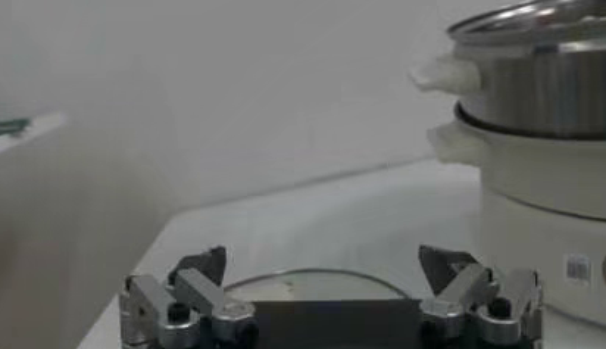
Not the pixel distance, the real one: how far is the point at x=381, y=103 from the point at x=297, y=281? -> About 349 millimeters.
the point at x=562, y=262 further from lens than the point at x=200, y=13 -> No.
whats closer to the camera the point at x=381, y=103 or the point at x=519, y=161 -> The point at x=519, y=161.
In this picture, how far from the camera is the point at x=297, y=281? -> About 514 millimeters.
Tell me which of the point at x=293, y=152 and the point at x=489, y=117 sits nearer to the lens. -> The point at x=489, y=117.
